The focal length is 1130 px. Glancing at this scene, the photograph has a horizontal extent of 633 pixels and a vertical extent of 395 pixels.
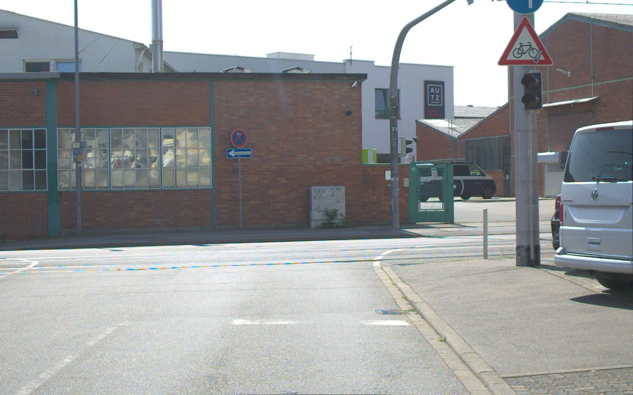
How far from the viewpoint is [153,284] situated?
668 inches

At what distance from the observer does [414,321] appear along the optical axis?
40.7 feet

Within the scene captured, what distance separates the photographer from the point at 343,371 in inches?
360

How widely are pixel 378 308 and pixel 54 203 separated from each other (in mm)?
23642

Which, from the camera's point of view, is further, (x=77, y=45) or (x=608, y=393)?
(x=77, y=45)

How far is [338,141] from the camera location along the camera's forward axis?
37409 millimetres

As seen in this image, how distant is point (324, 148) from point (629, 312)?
85.7ft

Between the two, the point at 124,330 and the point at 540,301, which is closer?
the point at 124,330

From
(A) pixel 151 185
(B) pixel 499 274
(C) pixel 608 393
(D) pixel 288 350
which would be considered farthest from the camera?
(A) pixel 151 185

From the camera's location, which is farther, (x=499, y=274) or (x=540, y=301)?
(x=499, y=274)

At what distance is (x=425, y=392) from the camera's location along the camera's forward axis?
26.7 ft

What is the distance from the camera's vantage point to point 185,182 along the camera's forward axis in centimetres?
3638

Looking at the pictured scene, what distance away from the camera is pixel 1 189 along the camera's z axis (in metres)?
35.5

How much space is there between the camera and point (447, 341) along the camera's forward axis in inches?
426

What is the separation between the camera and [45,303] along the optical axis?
14.5 metres

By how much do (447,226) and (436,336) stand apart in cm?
2613

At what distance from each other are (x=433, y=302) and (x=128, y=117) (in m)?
23.7

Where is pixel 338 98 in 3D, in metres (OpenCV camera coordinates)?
(0.80, -3.13, 37.40)

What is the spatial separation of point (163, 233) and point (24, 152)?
515 centimetres

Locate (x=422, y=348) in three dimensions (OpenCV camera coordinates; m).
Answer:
(0.99, 1.41, 10.33)

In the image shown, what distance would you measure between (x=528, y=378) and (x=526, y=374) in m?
0.21

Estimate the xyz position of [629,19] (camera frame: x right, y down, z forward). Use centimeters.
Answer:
(1445, -796, 5187)

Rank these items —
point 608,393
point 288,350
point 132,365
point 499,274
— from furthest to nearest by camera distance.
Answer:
point 499,274, point 288,350, point 132,365, point 608,393
